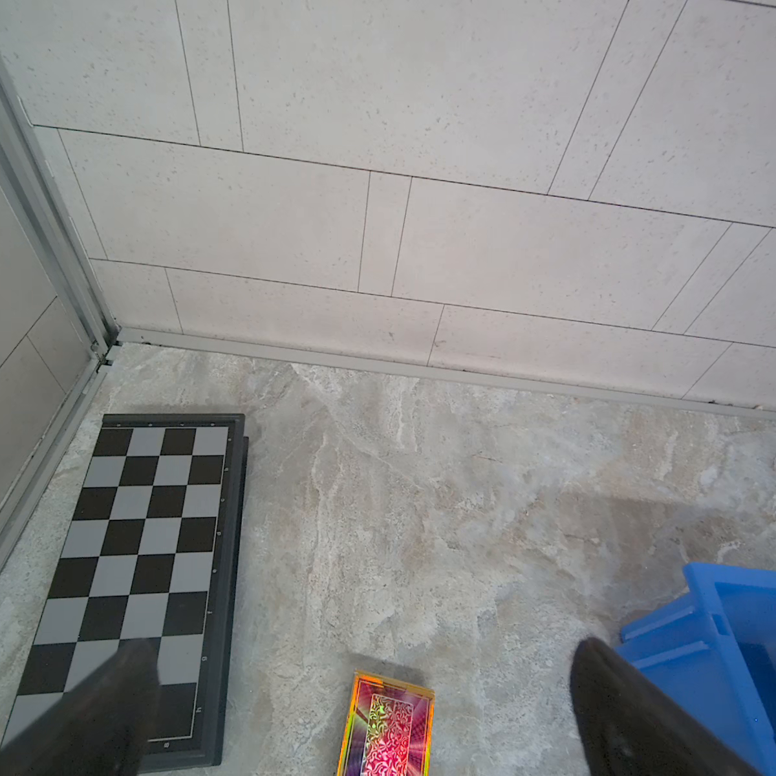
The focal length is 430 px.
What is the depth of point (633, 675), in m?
0.080
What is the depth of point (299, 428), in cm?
44.2
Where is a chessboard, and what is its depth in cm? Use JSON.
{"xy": [145, 538], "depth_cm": 32.9}
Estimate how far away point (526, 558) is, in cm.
38.4
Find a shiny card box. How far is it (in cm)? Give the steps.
Position in the image: (388, 725)
Opposite edges: (346, 723), (430, 738)
Size in pixels = √((430 - 346)² + (738 - 723)²) = 85 px
Actual size ≈ 5.7 cm
Depth = focal length × actual size / size in pixels = 430 × 5.7 / 85 = 28.8 cm
